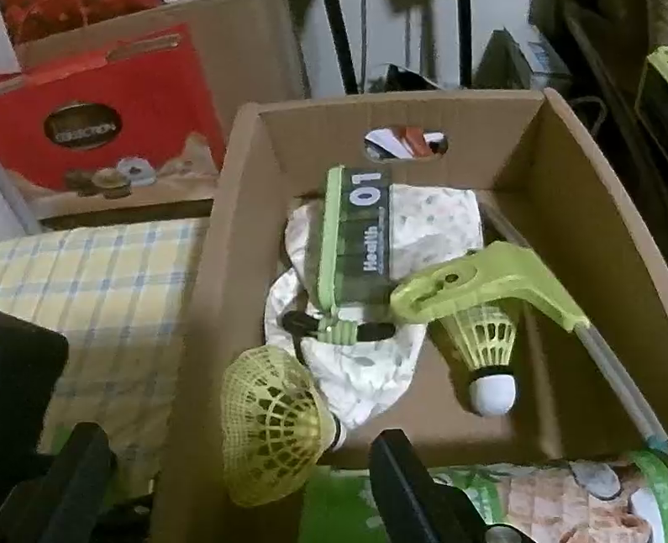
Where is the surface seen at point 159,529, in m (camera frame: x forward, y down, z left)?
(0.160, 0.092, 0.059)

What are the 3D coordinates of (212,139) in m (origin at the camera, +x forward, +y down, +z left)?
(0.664, -0.177, 0.158)

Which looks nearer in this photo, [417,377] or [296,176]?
[417,377]

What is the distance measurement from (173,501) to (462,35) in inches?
35.89

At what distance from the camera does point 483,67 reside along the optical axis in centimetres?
101.1

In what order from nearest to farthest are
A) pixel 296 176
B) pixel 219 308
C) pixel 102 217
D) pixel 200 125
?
1. pixel 219 308
2. pixel 296 176
3. pixel 200 125
4. pixel 102 217

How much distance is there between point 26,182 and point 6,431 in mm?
670

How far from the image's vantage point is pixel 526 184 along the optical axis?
387 mm

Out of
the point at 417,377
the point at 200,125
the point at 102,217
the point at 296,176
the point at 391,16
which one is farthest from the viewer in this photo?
the point at 391,16

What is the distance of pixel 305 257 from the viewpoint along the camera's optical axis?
338 millimetres

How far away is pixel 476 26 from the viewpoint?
951mm

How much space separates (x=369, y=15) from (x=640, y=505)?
100.8 cm

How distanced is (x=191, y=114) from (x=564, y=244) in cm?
46.8

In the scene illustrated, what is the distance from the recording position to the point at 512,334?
0.910ft

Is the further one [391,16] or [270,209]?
[391,16]

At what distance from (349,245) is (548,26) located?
0.873m

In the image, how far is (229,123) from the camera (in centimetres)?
70.8

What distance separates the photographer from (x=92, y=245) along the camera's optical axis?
40.3 centimetres

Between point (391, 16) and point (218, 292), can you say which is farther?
point (391, 16)

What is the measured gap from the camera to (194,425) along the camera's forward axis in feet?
0.623

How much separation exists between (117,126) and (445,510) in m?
0.643

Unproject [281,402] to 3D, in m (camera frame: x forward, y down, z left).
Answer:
(0.222, 0.057, 0.022)

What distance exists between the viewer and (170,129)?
0.621m
